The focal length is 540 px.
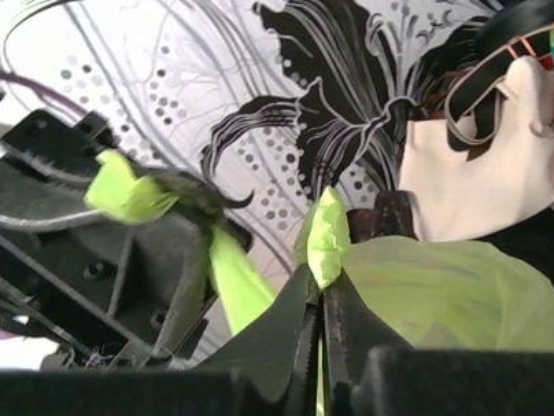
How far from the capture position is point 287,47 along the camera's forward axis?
0.763 meters

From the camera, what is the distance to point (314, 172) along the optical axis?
33.43 inches

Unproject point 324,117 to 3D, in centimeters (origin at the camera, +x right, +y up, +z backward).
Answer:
(7.4, 14.0, -82.1)

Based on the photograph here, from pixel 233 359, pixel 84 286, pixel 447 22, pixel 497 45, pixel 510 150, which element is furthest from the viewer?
pixel 447 22

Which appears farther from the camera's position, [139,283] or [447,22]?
[447,22]

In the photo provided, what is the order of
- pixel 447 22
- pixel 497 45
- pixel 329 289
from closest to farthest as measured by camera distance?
pixel 329 289 < pixel 497 45 < pixel 447 22

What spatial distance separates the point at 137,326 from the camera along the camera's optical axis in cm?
20.2

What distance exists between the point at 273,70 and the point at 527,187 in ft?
1.250

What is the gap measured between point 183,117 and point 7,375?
0.738m

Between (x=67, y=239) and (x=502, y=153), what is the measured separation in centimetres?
62.2

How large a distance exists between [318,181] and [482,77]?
0.293 metres

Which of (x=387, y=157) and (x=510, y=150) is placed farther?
(x=387, y=157)

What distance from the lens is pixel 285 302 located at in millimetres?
110

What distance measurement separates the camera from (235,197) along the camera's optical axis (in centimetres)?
82.0

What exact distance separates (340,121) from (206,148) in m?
0.214

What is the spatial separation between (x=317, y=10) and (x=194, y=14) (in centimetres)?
17.6

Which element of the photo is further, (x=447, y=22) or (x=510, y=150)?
(x=447, y=22)

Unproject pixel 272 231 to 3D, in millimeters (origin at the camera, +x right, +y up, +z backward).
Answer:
(-7, -37, -862)

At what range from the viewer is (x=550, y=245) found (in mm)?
661

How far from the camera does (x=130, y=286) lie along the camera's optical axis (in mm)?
202

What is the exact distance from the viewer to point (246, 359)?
3.25 inches

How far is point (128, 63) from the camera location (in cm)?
70.4

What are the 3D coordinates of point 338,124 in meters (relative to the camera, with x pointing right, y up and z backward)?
(0.096, 0.131, -0.832)
